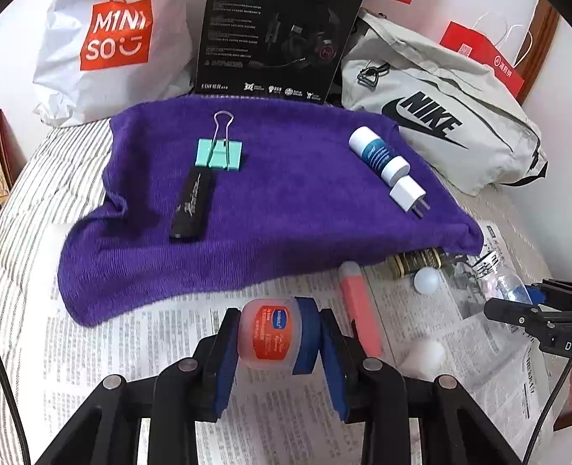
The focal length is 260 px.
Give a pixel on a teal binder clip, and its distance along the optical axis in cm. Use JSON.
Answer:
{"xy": [219, 153], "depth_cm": 22.7}

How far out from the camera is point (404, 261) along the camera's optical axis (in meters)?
0.208

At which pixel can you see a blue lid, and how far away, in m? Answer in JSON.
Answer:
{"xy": [307, 336], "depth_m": 0.101}

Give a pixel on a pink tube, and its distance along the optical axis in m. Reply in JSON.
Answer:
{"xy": [361, 310], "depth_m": 0.169}

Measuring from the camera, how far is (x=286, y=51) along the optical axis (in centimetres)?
31.0

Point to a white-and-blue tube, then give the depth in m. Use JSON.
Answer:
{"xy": [379, 154], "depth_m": 0.270}

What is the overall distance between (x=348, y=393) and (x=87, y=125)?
0.397 m

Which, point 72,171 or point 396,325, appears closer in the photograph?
point 396,325

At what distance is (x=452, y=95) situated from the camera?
11.61 inches

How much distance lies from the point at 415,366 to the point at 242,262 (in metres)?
0.146

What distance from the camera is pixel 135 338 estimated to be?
13.0cm

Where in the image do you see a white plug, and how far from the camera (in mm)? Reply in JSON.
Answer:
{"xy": [409, 194], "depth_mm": 247}

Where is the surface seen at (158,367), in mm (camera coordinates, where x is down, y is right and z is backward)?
(79, -76, -123)

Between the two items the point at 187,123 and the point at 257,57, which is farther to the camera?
the point at 257,57

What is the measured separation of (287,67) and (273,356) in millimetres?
382

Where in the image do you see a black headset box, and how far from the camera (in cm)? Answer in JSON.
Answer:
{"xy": [279, 31], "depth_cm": 28.0}

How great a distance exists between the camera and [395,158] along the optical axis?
0.263 metres

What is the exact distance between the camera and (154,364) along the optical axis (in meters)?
0.124

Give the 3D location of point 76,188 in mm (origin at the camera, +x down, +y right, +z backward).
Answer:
(-48, -205, -188)

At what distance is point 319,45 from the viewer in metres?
0.306

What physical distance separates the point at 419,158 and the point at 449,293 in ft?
0.563

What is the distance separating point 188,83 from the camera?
31.9 centimetres

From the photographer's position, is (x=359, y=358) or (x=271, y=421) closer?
(x=359, y=358)
